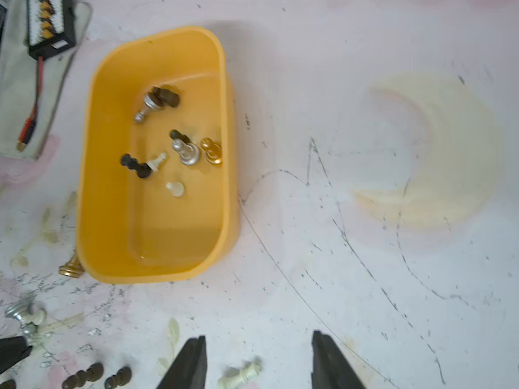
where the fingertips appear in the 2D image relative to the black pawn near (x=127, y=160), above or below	Below
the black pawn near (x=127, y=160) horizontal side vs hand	Left
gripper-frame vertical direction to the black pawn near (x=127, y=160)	Down
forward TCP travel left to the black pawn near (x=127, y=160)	235 millimetres
